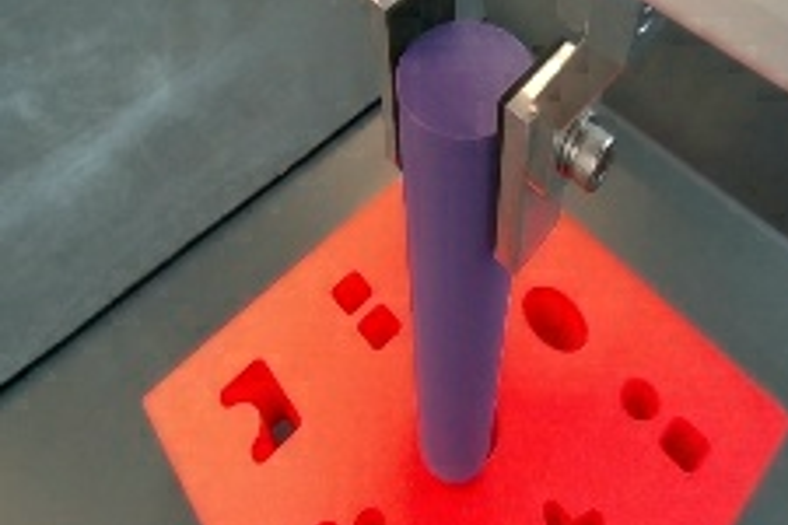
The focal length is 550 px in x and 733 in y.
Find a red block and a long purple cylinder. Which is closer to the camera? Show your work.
Red block: pixel (632, 449), depth ≈ 25.1 cm
Long purple cylinder: pixel (453, 82), depth ≈ 12.8 cm
Depths: 12.8 < 25.1
Closer to the camera: long purple cylinder
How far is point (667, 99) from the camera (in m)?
0.388
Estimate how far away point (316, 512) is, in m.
0.242
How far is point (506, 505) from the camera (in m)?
0.241
